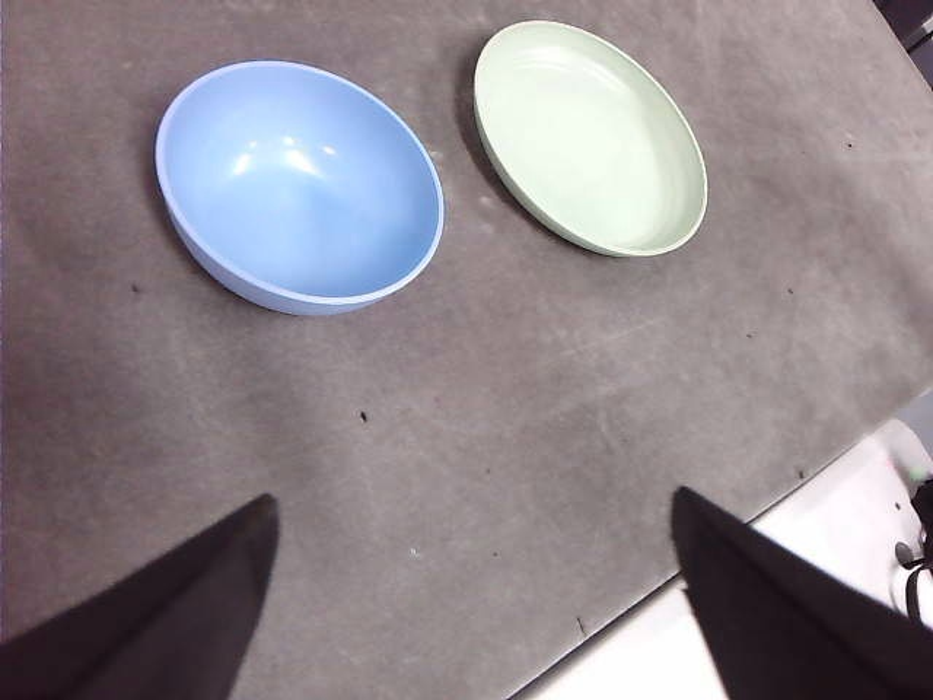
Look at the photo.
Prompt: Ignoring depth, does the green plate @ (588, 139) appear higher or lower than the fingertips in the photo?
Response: higher

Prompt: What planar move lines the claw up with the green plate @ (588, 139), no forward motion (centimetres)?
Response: 8.4 centimeters right, 4.5 centimeters up

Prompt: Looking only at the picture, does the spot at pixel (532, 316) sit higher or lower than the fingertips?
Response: higher

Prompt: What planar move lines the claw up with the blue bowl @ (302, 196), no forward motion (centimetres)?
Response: 9.8 centimeters left, 2.3 centimeters up

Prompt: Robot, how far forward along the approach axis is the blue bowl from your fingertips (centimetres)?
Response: about 26.8 centimeters

